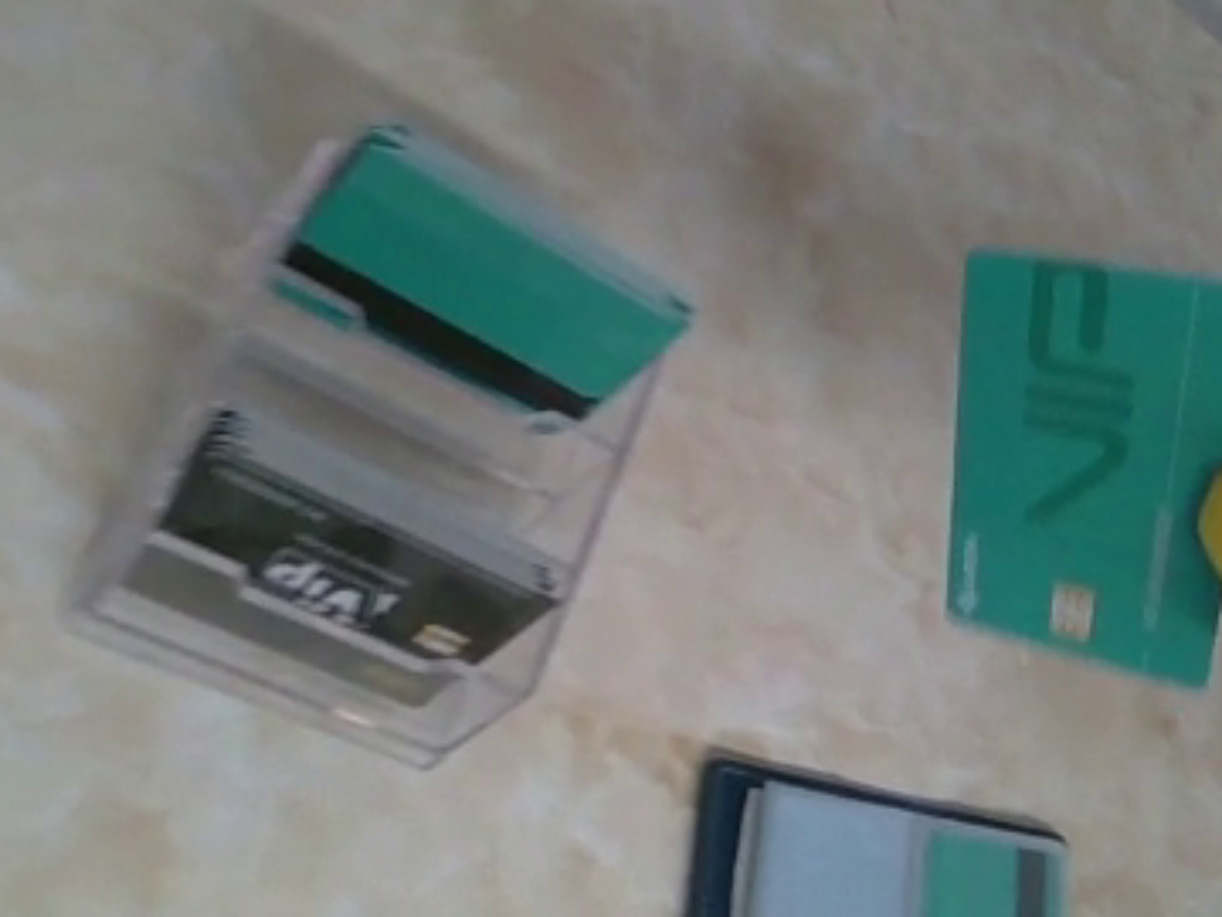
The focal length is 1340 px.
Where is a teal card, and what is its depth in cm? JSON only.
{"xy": [1115, 470], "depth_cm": 25.2}
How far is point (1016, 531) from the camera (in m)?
0.268
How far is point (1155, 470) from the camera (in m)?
0.247
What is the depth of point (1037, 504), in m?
0.264
